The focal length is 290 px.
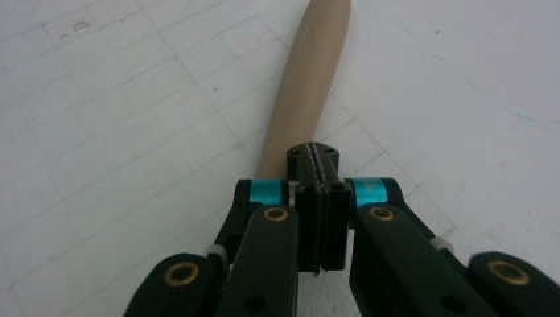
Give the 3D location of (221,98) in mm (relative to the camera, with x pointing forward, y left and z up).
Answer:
(132, 27, 27)

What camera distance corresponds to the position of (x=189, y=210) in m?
0.111

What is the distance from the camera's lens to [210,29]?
148mm

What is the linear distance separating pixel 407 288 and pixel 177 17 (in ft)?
0.527

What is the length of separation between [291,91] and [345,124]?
0.120 ft

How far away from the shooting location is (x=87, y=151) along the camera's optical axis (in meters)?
0.120

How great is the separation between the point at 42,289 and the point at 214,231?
0.202 ft

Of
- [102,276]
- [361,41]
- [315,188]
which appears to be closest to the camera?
[315,188]

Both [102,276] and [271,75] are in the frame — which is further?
[271,75]

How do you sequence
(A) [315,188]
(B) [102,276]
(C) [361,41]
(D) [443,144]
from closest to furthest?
(A) [315,188], (B) [102,276], (D) [443,144], (C) [361,41]

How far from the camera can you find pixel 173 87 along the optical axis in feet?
0.439

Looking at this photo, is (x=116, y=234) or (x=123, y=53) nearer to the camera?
(x=116, y=234)

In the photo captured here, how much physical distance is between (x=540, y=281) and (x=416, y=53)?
0.123m

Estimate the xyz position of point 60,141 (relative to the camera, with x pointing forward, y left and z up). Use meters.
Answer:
(0.122, 0.094, 0.007)

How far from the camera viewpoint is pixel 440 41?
148 millimetres

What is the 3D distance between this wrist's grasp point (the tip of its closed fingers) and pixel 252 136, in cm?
2.8

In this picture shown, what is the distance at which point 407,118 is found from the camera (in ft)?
0.424

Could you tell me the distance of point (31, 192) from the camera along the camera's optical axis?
113 mm

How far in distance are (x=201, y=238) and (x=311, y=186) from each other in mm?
55

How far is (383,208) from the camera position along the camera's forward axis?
6.8cm

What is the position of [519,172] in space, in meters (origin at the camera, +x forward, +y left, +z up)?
(0.120, -0.101, -0.006)

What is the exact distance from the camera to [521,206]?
0.374 ft

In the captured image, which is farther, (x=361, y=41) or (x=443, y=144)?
(x=361, y=41)

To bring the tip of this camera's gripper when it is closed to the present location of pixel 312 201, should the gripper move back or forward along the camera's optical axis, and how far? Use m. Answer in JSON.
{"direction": "back", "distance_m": 0.041}

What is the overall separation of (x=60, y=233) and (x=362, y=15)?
172mm

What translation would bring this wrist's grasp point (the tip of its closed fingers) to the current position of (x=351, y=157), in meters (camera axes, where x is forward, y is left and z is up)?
(0.009, -0.022, 0.007)

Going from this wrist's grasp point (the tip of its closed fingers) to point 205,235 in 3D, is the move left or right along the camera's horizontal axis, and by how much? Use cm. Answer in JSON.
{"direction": "left", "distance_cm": 3.7}
